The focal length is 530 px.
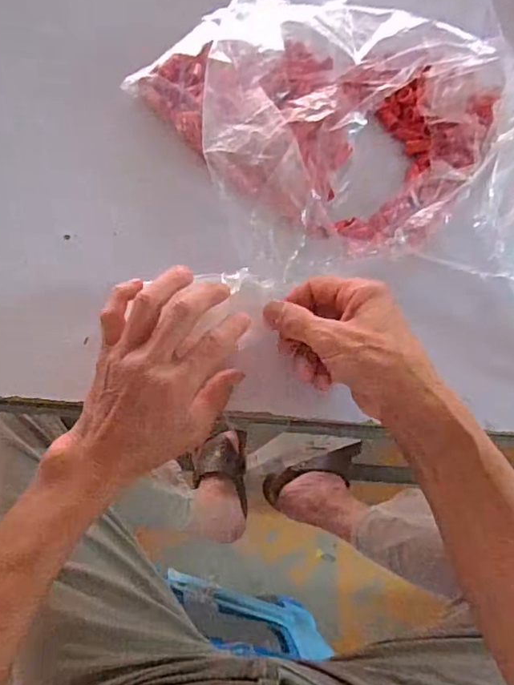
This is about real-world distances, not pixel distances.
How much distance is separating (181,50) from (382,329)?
11.73 inches

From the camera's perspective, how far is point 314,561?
3.682ft

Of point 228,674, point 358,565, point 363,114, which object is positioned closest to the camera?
point 228,674

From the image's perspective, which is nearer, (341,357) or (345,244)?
(341,357)

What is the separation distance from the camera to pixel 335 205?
49.5 cm

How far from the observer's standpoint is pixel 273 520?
1166mm

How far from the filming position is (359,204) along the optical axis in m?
0.501

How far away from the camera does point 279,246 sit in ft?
1.495

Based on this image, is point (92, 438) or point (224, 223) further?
point (224, 223)

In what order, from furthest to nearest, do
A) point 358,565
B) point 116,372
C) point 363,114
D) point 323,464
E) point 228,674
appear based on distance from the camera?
1. point 358,565
2. point 323,464
3. point 363,114
4. point 228,674
5. point 116,372

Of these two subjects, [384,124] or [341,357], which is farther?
[384,124]

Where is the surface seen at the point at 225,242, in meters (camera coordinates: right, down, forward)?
(-0.030, -0.081, 0.454)

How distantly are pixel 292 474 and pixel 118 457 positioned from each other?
0.652 metres

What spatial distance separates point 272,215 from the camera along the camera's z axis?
0.457m

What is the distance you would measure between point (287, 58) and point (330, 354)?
0.326m

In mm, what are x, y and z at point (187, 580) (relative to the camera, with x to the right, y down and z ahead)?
(-125, 419, 873)

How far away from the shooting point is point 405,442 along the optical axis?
14.35 inches

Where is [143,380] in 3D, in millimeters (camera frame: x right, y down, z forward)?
(-77, 27, 340)

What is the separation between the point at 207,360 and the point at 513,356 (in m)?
0.258

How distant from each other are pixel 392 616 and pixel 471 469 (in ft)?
2.773

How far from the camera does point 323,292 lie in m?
0.406

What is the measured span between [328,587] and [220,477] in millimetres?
427

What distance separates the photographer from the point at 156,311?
35.9 cm
